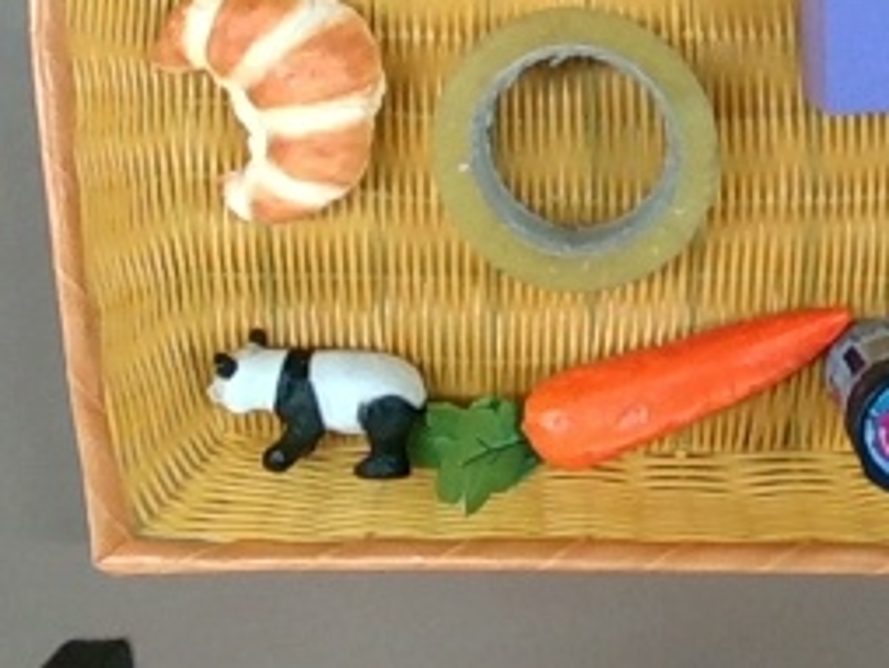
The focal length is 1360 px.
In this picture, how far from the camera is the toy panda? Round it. 56 cm
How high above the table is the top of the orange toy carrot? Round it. 4 cm
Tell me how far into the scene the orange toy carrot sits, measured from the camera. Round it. 56 cm
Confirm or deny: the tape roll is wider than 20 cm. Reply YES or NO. NO
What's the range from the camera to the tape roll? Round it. 54 cm
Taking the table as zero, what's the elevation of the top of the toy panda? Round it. 4 cm
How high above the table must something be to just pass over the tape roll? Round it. 5 cm
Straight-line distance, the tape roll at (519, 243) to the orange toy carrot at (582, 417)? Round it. 8 cm
